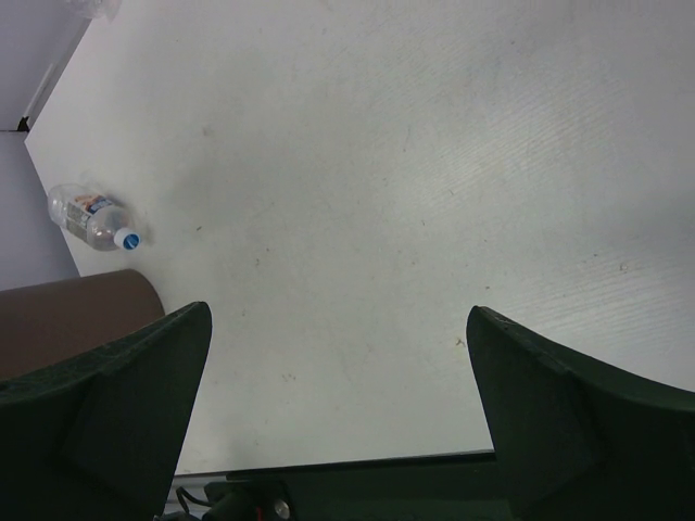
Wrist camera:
The surface at (268,148) appears at a camera distance of 479 mm.
From the lens, the surface at (630,444) is about 64 mm away.
Between the surface at (163,261) and the surface at (630,444), the distance is 662 mm.
The surface at (153,150) is at a depth of 599 mm.
Seen from the camera, the surface at (590,315) lies at a depth of 329 mm.
The distance from the camera to the surface at (163,261) is 644 mm.
